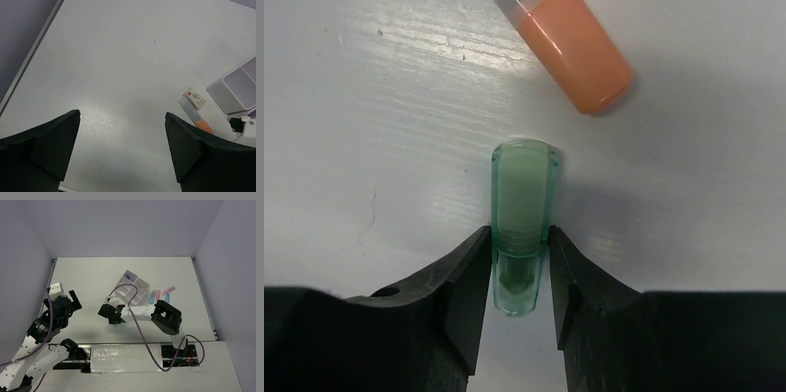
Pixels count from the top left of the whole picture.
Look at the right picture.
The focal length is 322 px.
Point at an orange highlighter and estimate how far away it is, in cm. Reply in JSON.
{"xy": [566, 45], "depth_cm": 10.7}
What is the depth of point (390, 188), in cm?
14.3
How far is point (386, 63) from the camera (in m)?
0.127
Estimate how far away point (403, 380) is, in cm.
6.2
